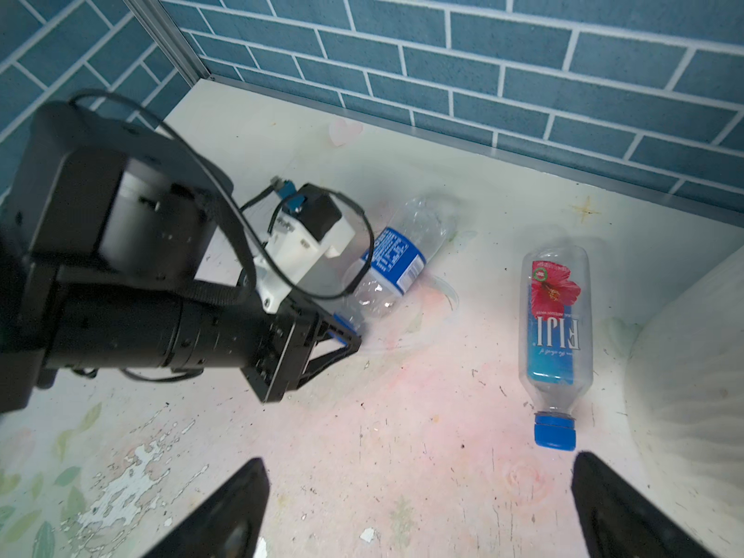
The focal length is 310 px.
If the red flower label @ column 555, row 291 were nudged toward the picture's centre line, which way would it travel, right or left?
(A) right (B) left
(B)

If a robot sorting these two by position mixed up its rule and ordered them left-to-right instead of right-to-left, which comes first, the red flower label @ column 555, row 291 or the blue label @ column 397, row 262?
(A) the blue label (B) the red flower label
(A)

